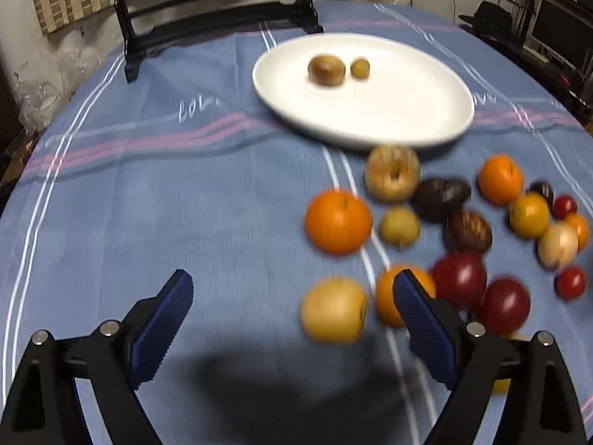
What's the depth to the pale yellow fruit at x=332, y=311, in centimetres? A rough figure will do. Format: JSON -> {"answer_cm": 13}
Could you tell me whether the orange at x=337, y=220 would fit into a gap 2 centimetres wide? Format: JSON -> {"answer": false}
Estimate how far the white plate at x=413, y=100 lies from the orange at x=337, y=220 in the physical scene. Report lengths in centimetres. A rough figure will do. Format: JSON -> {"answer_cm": 22}
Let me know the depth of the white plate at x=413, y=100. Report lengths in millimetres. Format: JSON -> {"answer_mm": 296}
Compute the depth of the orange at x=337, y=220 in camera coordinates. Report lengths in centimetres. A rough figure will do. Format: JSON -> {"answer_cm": 17}
